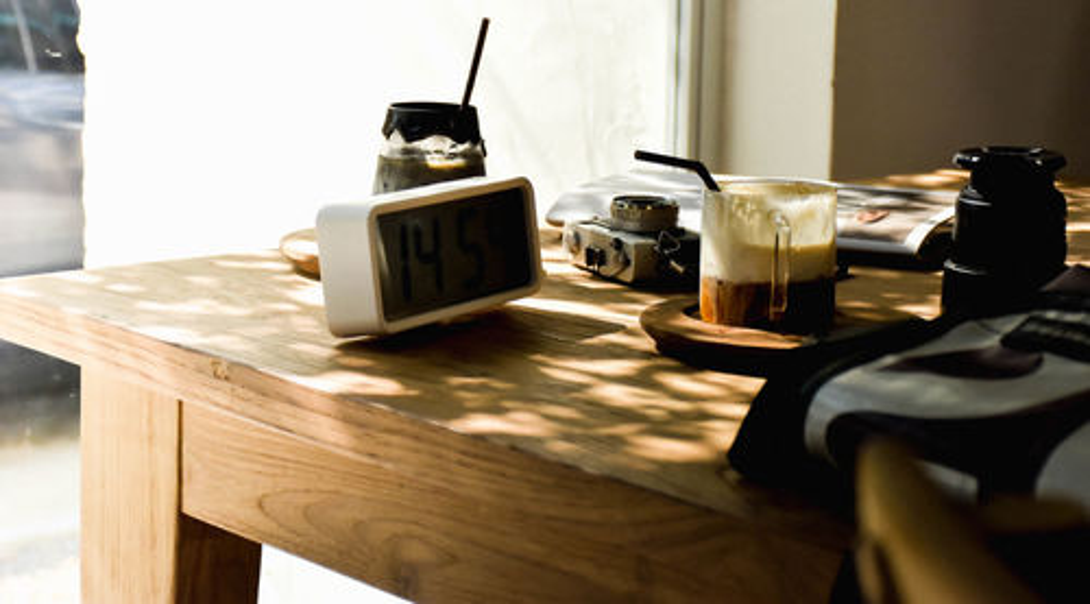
(1) Width of the layered coffee drink at 770,256 please. Answer in feet. Number only.
Solution: 0.3
(2) Which one is more in the foreground, the glass jar at 428,145 or the round wood coaster at 733,341?
Solution: round wood coaster
(3) distance from camera to the vintage film camera at 635,243 (feet)? Number only.
Solution: 4.6
(4) From the camera's point of view, is the paper on table at 855,212 or the layered coffee drink at 770,256 farther away?
Solution: paper on table
(5) How far is it from the layered coffee drink at 770,256 over to the vintage film camera at 635,243 (feet)? Number only.
Solution: 0.7
